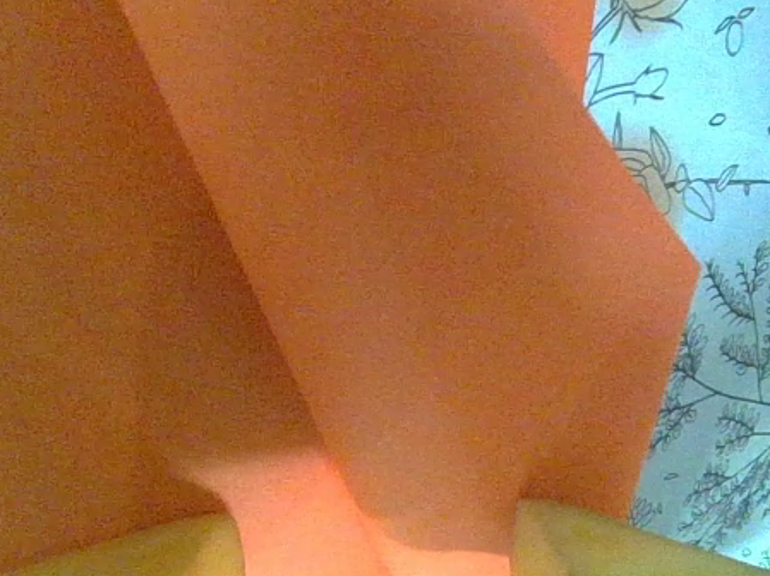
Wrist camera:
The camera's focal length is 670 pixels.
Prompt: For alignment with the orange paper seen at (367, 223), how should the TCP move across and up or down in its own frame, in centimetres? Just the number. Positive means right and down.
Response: -0.1, -4.4

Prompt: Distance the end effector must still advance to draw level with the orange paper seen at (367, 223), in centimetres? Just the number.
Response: 0.6

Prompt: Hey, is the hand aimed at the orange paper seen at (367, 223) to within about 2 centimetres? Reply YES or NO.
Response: NO

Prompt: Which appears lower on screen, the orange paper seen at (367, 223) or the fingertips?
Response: the fingertips

